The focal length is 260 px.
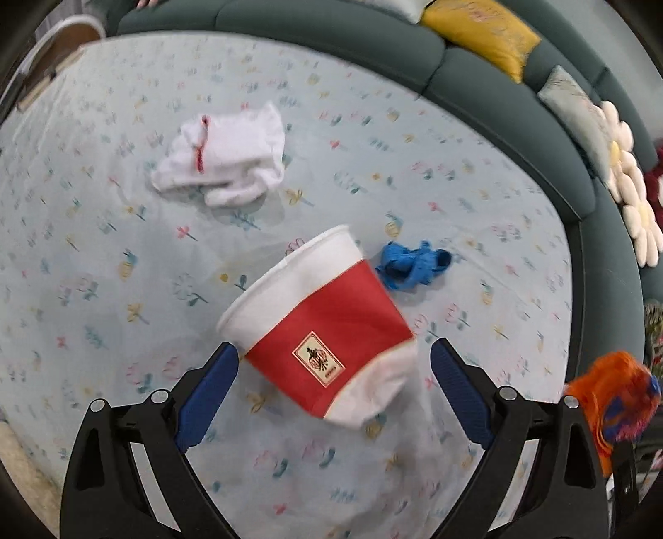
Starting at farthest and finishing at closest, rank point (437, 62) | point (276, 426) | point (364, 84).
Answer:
1. point (437, 62)
2. point (364, 84)
3. point (276, 426)

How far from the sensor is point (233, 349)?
10.7cm

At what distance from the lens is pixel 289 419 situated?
0.422 feet

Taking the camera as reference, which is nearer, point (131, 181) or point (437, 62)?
point (131, 181)

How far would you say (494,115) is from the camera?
19.05 inches

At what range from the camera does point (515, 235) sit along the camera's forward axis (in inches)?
8.45

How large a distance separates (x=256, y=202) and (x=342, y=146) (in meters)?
0.09

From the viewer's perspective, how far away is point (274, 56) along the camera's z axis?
229mm

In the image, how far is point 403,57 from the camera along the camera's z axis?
0.47m

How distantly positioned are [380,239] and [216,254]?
11.0 centimetres

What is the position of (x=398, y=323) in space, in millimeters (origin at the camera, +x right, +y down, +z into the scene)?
(32, 26, 118)

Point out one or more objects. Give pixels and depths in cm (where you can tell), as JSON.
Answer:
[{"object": "daisy pillow", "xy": [630, 178]}, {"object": "red-and-white paper cup", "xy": [321, 327], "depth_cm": 11.0}, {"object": "sofa", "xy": [476, 74], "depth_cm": 46.7}, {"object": "yellow cushion", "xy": [482, 32]}, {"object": "flowered tablecloth", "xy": [103, 270]}]

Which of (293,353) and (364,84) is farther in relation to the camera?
(364,84)

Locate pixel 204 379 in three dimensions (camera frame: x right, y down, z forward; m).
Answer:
(-0.047, 0.040, 0.079)

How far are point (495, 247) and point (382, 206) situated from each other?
0.12m

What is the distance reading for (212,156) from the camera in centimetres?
13.7

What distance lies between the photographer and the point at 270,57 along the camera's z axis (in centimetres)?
22.6

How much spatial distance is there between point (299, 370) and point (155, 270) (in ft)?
0.37
